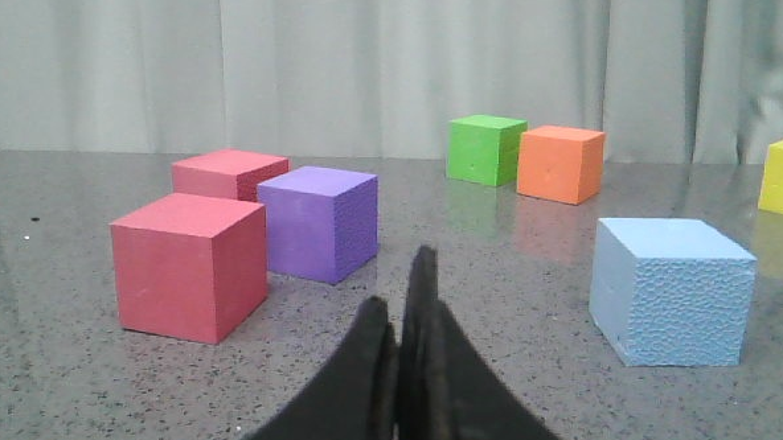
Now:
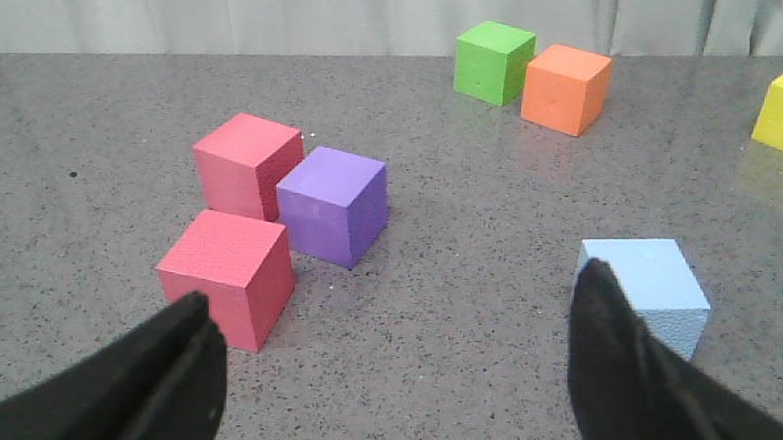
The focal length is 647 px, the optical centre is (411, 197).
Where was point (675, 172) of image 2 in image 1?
hidden
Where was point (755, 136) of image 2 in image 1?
[762, 206]
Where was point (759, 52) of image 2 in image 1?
[748, 161]
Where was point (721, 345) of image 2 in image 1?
[775, 346]
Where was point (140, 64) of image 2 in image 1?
[128, 157]
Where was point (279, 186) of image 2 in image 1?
[261, 185]
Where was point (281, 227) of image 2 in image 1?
[258, 205]
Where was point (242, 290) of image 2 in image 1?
[207, 241]
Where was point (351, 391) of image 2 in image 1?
hidden
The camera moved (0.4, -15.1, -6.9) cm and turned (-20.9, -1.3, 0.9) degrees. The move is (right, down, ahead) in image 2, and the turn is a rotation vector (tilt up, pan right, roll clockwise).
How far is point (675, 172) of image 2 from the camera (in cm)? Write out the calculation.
In image 1: hidden, so can't triangulate
Estimated depth ≈ 58.0 cm
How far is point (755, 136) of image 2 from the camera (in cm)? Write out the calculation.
In image 1: (762, 206)
Lens distortion: small
Without the rotation = (762, 206) rotated by (20.9, 1.3, -0.9) degrees = (804, -48)
Shift in y = -48 - 136 = -184 px
Pixels from centre = -48 - 197 = -245 px
Depth = (focal length × move down - pixels from centre × move ahead) / shift = (647 × (-15.1) - (-245) × (-6.9)) / (-184) = (-9769.7 - 1690.5) / (-184) = -11460.2 / (-184) = 62.3 cm
